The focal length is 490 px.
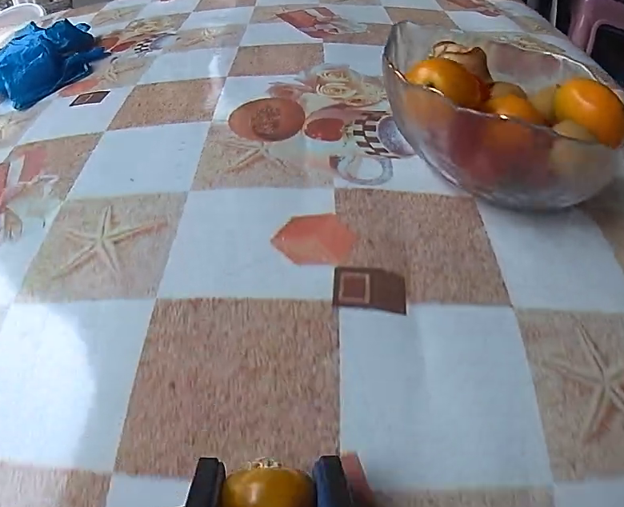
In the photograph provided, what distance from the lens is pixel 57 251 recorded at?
0.191 meters

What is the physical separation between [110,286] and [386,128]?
165mm

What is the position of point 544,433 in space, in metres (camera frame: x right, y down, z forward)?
(0.072, 0.051, 0.131)

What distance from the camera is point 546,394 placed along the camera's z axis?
14.1cm

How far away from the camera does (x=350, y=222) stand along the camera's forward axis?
0.654ft

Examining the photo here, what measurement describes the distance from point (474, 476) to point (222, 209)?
14.3cm

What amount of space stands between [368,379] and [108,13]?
1.766 feet

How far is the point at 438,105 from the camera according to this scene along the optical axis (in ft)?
0.590

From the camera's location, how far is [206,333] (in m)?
0.158

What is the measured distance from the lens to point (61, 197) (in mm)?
221

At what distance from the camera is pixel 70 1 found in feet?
4.069

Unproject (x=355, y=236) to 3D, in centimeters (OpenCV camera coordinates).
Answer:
(1.7, -0.7, 19.3)

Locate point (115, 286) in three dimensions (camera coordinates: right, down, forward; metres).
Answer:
(-0.073, 0.011, 0.174)

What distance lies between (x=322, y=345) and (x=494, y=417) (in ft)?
0.194

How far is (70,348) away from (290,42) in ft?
0.976

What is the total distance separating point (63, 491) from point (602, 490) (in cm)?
16.1

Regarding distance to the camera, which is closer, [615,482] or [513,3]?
[615,482]

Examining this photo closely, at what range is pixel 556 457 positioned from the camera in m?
0.125

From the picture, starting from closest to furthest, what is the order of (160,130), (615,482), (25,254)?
(615,482)
(25,254)
(160,130)

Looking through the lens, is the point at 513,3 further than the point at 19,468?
Yes

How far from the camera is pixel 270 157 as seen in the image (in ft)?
0.774

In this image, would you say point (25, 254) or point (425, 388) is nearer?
point (425, 388)

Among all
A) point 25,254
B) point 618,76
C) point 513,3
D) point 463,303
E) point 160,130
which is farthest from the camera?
point 618,76
